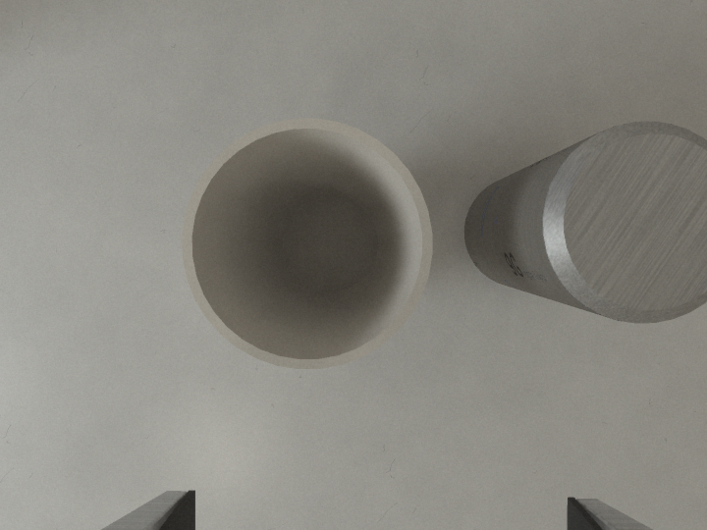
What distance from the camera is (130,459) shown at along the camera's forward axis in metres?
0.292

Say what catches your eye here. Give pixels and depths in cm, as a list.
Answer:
- can (603, 225): 14.9 cm

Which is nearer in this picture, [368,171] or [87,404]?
[368,171]

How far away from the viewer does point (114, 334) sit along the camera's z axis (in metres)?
0.290

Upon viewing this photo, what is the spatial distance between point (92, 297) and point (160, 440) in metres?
0.078

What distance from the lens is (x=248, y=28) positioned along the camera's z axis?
282 millimetres

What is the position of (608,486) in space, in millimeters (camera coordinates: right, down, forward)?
(125, 109, 287)

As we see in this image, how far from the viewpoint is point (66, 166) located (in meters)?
0.287

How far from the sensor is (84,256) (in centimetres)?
28.9

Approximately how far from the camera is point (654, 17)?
278 mm

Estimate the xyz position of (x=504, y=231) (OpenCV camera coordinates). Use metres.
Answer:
(0.051, -0.011, 0.197)

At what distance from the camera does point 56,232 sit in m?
0.288

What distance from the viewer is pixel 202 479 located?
0.291m

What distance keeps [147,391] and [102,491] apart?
5.6 cm

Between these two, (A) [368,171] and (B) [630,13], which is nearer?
(A) [368,171]

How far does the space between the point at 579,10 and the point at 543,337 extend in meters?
0.157
